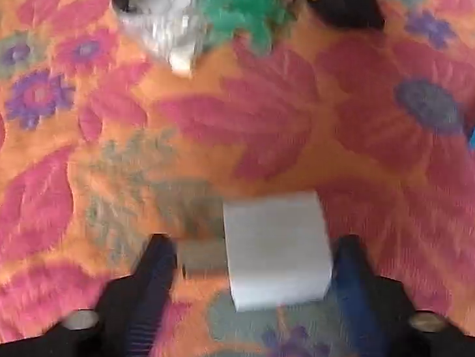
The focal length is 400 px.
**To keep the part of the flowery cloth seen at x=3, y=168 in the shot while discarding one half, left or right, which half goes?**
right

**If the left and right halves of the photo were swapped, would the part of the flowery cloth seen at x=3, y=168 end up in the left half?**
no

